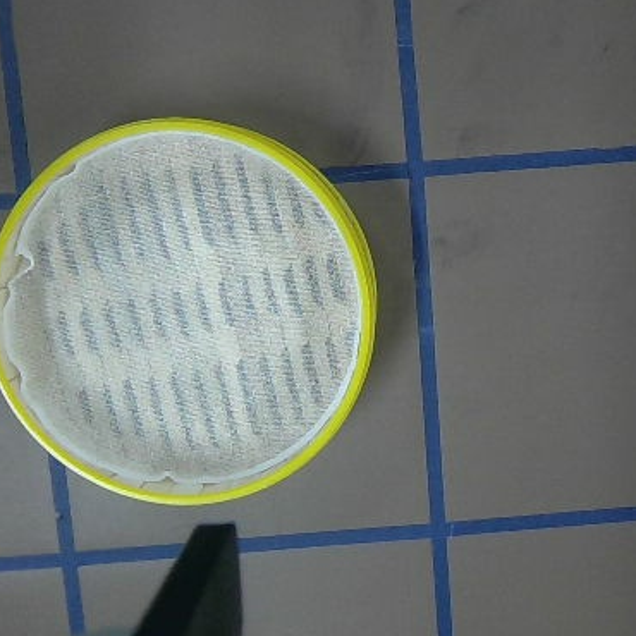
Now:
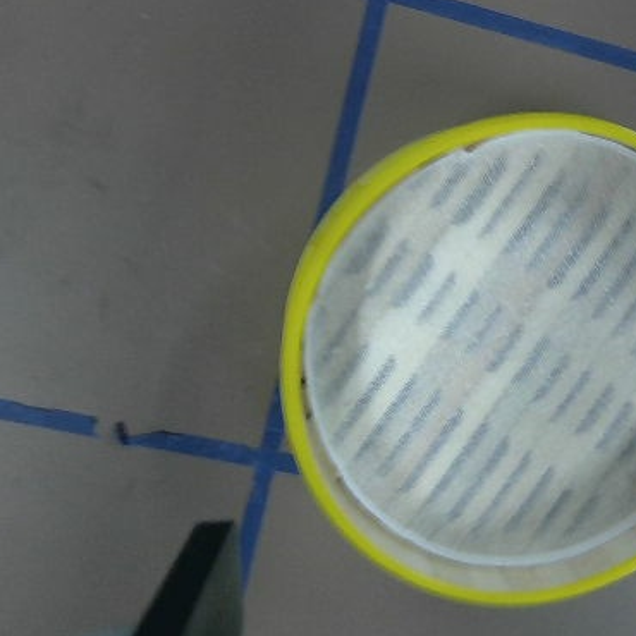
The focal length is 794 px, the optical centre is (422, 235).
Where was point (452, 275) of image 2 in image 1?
out of view
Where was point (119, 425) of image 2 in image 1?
out of view
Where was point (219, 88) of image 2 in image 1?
out of view
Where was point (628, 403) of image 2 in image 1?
out of view
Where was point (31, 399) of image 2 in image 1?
[607, 143]
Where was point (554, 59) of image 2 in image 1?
out of view
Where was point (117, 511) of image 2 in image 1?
out of view
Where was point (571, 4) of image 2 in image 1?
out of view
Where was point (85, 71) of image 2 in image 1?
out of view
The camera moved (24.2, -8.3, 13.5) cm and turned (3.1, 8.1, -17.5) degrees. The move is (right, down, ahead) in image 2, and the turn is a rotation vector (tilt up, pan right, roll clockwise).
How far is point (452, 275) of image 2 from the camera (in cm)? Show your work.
Match in image 1: out of view, so can't triangulate
Depth ~ 38.1 cm
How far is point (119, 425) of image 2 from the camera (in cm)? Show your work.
Match in image 1: out of view, so can't triangulate
Depth ~ 38.7 cm
